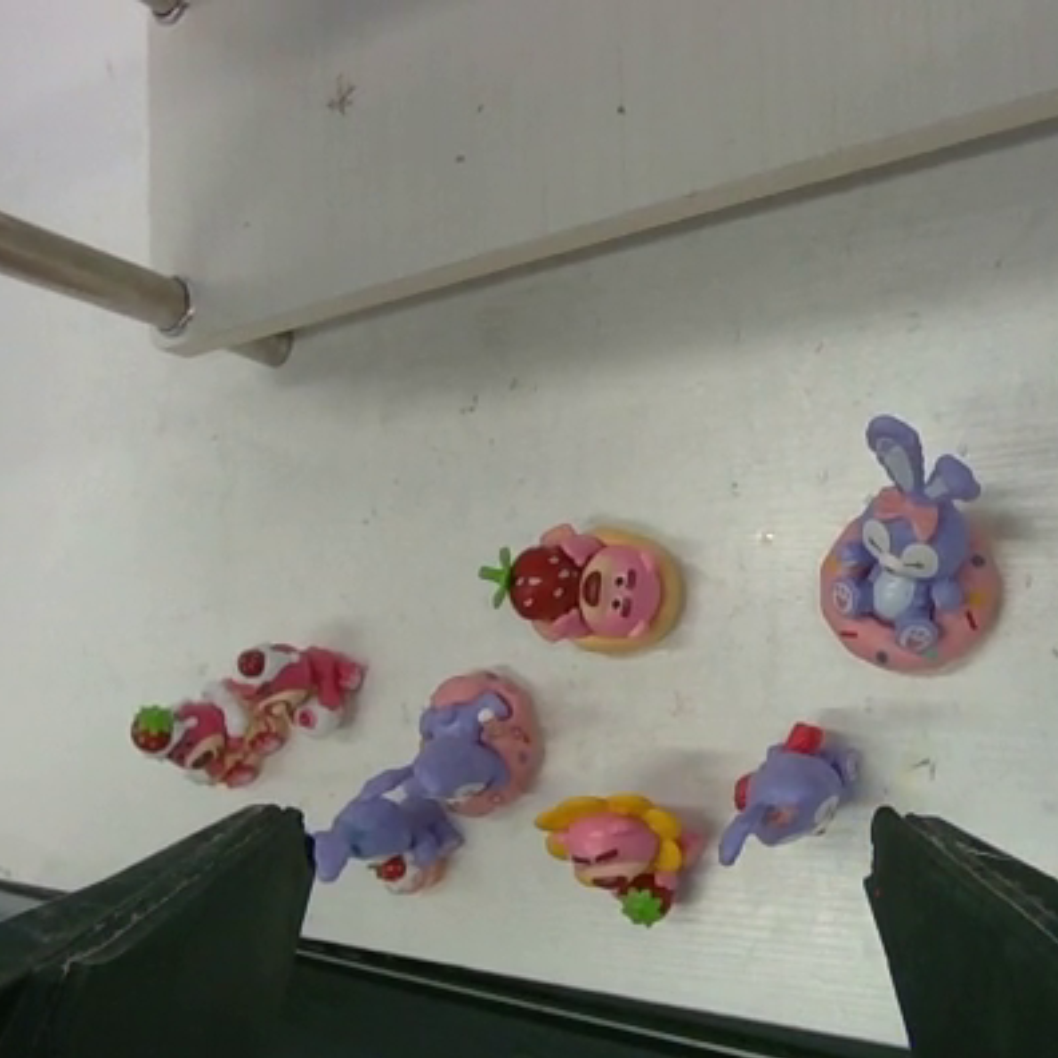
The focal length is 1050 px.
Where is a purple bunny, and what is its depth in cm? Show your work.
Position in the image: (907, 554)
Opposite edges: (860, 524), (969, 552)
Apparent size = √((969 − 860)² + (552 − 524)²) = 113 px
Real size ≈ 3.7 cm
Distance from the camera = focal length × real size / apparent size = 1050 × 3.7 / 113 = 34.4 cm
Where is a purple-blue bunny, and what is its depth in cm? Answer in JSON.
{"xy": [789, 800], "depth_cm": 33.4}
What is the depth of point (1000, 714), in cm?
37.6
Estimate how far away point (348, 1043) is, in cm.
52.2
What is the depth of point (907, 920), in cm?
12.1
